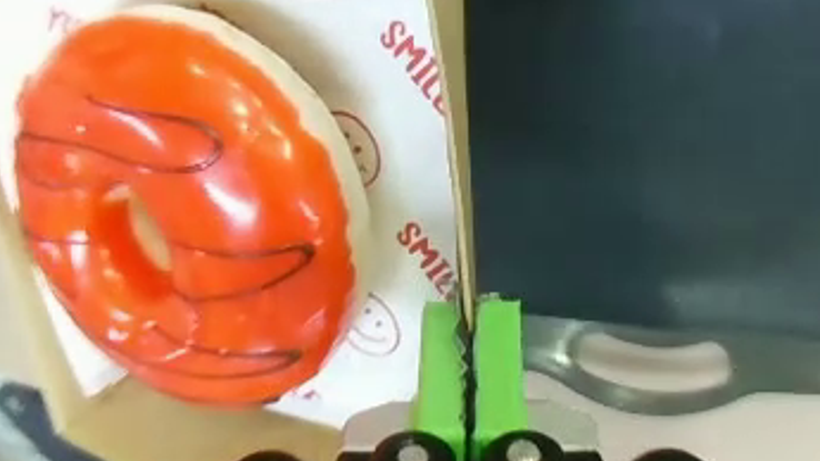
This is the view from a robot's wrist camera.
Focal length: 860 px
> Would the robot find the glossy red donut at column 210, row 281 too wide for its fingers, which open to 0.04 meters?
yes
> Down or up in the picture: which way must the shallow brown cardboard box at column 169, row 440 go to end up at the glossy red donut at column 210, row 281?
up
